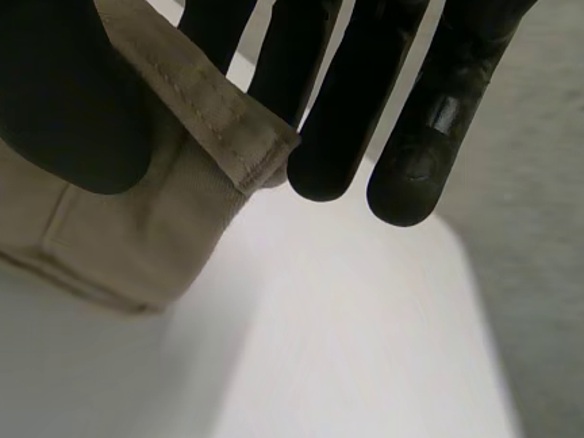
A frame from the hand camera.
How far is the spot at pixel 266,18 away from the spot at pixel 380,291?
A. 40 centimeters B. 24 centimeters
A
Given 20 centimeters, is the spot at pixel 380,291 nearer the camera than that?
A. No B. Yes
A
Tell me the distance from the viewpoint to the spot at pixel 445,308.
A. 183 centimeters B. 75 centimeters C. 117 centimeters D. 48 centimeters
D
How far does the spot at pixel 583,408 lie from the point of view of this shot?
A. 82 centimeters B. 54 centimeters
A
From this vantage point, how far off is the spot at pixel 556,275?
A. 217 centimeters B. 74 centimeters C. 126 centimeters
B
